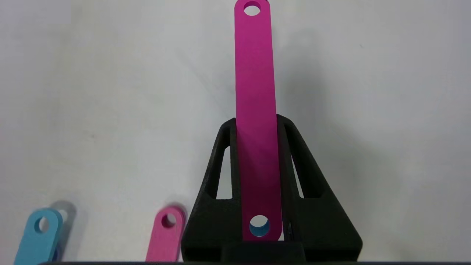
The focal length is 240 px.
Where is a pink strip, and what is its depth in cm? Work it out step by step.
Location: (255, 106)
Opposite edges: (236, 121), (276, 119)
Size in pixels = √((276 - 236)² + (121 - 119)²) = 40 px
Physical size ≈ 2.0 cm
Depth = focal length × physical size / size in pixels = 240 × 2.0 / 40 = 12.0 cm
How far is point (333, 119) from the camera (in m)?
0.166
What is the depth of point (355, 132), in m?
0.163
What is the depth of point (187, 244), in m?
0.072
